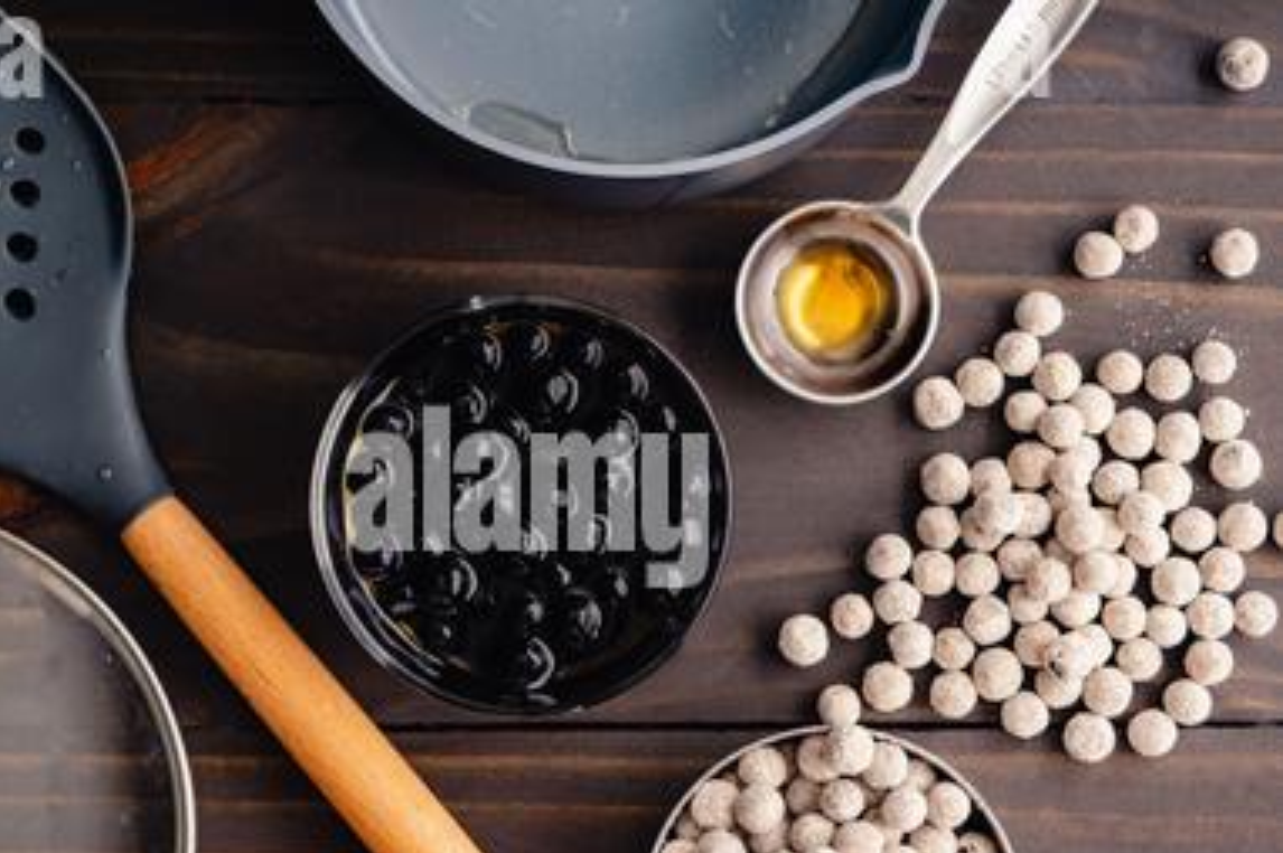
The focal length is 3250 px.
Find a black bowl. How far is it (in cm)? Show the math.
Location: (522, 505)
Opposite edges: (330, 589), (713, 424)
Apparent span = √((713 - 330)² + (589 - 424)²) = 417 px
Real span ≈ 9.1 cm
Distance from the camera = focal length × real span / apparent span = 3250 × 9.1 / 417 = 70.9 cm
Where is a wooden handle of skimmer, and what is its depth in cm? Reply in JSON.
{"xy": [354, 767], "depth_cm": 70.4}
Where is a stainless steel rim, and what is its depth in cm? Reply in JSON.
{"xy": [811, 733], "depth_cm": 72.1}
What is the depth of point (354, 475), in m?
0.716
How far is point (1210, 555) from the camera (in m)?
0.731
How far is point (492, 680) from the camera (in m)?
0.711
